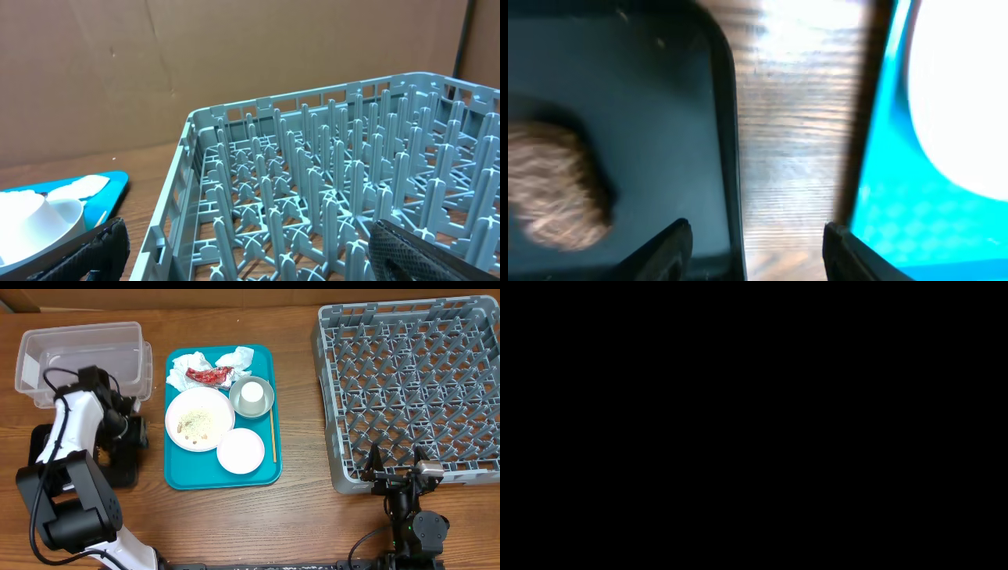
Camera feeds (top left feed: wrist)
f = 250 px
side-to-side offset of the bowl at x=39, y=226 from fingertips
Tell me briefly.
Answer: Around 257 millimetres to the left.
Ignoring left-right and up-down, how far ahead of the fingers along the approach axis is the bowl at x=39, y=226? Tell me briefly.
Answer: 162 millimetres forward.
